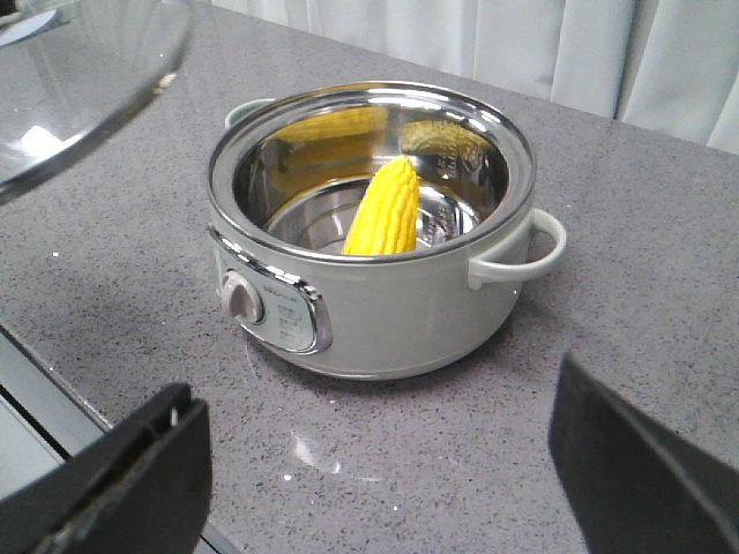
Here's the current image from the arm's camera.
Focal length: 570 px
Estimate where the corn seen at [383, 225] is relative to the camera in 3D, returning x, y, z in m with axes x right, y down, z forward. 0.013, -0.028, 0.420
